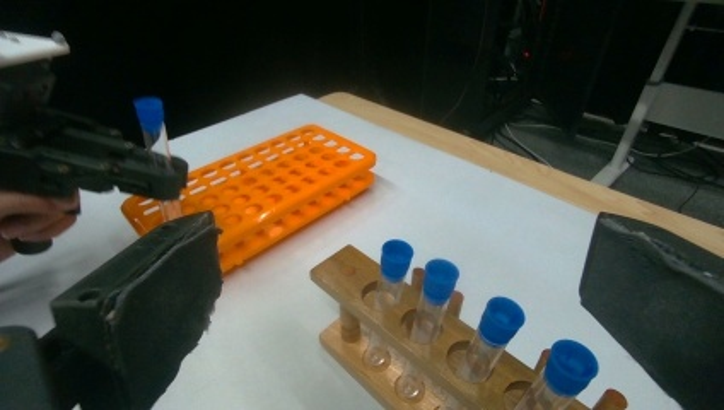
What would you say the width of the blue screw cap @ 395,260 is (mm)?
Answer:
about 15 mm
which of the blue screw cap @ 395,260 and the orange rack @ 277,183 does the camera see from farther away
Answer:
the orange rack
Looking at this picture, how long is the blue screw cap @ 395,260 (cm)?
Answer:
about 2.1 cm
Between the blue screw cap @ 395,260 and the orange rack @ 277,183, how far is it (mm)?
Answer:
about 231 mm
